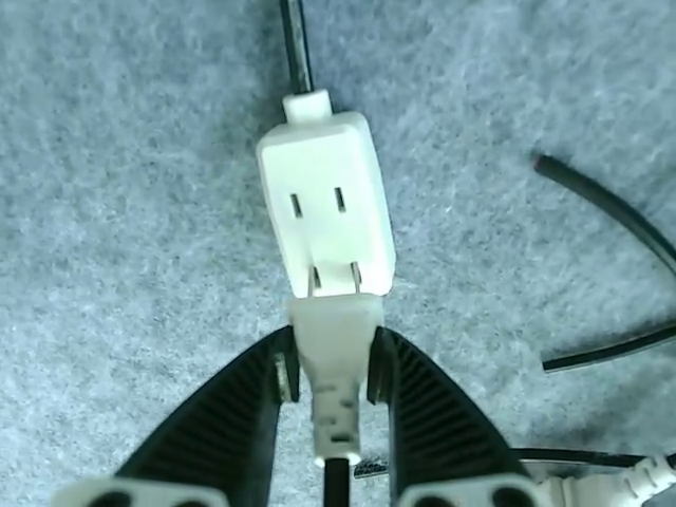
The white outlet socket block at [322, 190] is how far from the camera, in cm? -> ~12.9 centimetres
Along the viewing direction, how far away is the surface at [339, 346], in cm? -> ~12.0 centimetres
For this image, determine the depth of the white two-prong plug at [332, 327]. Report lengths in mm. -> ~122 millimetres
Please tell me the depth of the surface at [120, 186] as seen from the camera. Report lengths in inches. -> ~5.8 inches
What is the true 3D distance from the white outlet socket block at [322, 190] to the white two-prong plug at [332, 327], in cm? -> ~3.7 centimetres
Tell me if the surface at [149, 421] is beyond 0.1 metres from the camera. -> yep
